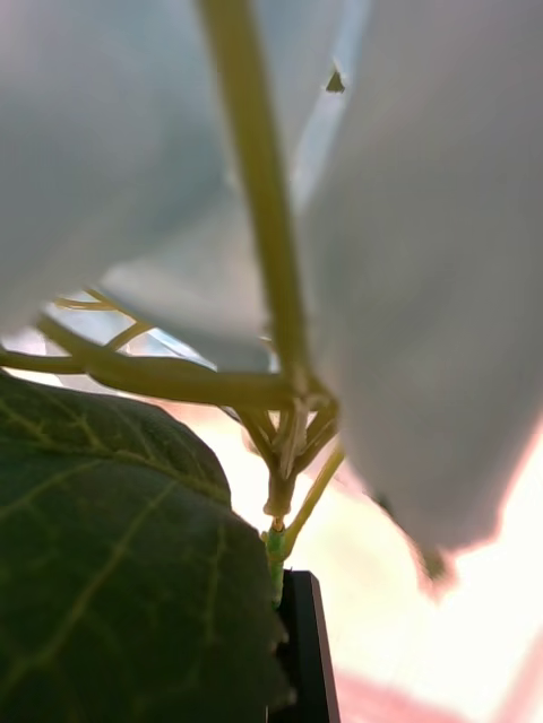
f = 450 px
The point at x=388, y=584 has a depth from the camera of 27.5 centimeters.
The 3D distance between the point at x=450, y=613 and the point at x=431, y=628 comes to 1.6 centimeters.
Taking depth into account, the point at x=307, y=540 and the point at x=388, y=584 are 5.7 centimeters apart.
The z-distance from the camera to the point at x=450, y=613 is 27.2 centimeters.
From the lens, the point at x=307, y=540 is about 28.0 centimeters away.
